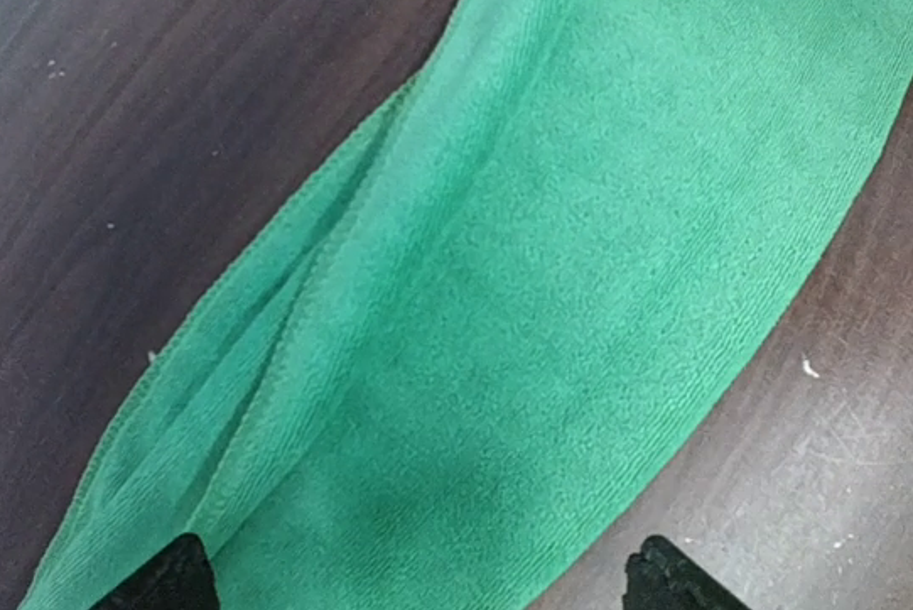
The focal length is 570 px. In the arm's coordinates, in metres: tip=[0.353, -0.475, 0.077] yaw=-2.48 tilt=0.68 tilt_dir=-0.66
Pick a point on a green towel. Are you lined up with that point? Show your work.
Green towel: pixel (507, 299)
Spot straight below the gripper: (456, 522)
Error right in the image ≈ 0.013 m
Error up in the image ≈ 0.059 m
Image right, in the arm's axes = (cos(yaw), sin(yaw)) = (cos(-2.48), sin(-2.48)) = (-0.789, -0.614)
Image up, in the arm's axes = (-sin(yaw), cos(yaw)) = (0.614, -0.789)
Move = error right × image right + error up × image up = 0.013 × (-0.789, -0.614) + 0.059 × (0.614, -0.789) = (0.026, -0.055) m
Target = tip + move = (0.353, -0.475) + (0.026, -0.055) = (0.379, -0.530) m
Distance to move = √(0.026² + (-0.055)²) = 0.061 m
Lined up (within 0.02 m)? 0.061 ≥ 0.02, so no
